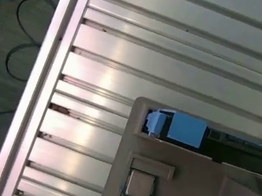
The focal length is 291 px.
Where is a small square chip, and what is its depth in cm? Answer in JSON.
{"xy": [139, 184], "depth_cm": 35.9}
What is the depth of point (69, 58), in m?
0.380
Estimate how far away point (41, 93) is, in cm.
38.5
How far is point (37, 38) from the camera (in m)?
1.223
